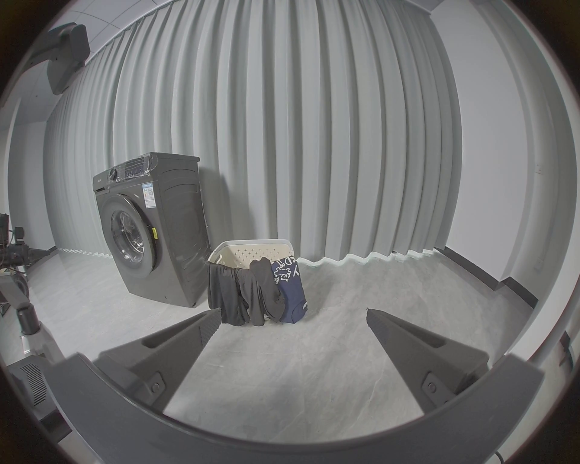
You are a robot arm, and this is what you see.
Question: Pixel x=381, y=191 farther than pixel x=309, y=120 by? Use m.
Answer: 0.154 m.

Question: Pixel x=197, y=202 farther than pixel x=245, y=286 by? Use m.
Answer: 0.284 m.

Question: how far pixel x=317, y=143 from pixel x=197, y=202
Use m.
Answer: 0.859 m.

